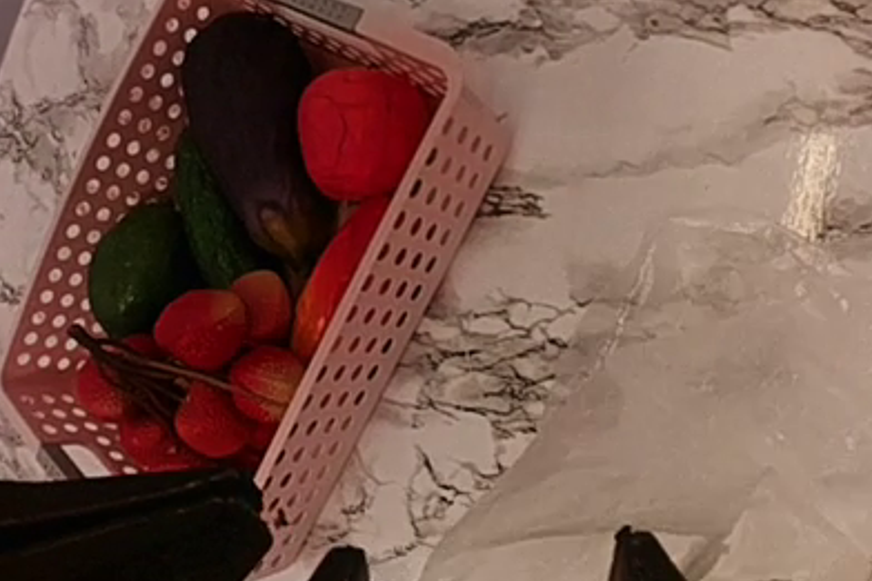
Operator: To grab the dark purple eggplant, should the gripper head right or left in the camera's view?
Robot: left
Operator: Sideways bump of the dark purple eggplant with the gripper: leading edge is right or left, camera view?
Robot: left
